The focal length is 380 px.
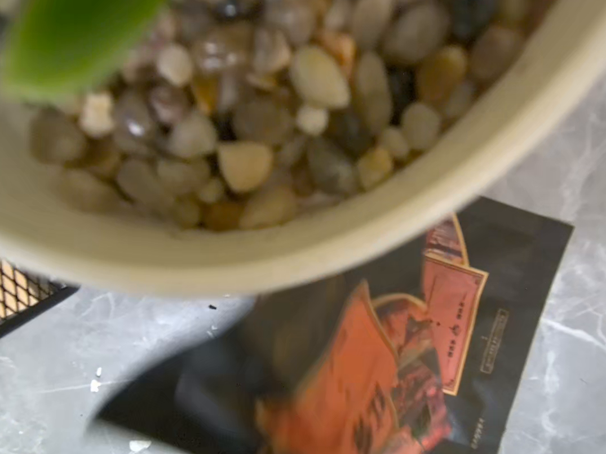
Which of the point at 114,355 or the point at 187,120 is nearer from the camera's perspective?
the point at 187,120

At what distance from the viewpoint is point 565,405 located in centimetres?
13.1

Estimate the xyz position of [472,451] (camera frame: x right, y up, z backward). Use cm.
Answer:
(6.4, -7.9, -13.6)

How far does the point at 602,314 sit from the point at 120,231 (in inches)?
5.77

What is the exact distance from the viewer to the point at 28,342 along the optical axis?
14.1 cm

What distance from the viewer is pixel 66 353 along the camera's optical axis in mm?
141

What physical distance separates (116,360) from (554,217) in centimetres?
15.8

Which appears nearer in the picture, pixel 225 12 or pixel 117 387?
pixel 225 12

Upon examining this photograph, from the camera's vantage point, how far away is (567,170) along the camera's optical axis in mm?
115

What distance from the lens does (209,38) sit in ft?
0.14

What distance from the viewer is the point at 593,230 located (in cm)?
11.8

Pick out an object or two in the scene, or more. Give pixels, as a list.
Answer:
- blurred orange-red tea bag (334,404)

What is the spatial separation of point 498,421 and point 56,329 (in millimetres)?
167

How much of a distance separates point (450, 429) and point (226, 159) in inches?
5.19

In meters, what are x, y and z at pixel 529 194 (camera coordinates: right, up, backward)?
(0.069, 0.009, -0.117)

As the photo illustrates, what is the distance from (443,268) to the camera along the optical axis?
4.80 inches

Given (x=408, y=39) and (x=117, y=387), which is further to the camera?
(x=117, y=387)

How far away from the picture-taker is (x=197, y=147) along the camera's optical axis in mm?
47
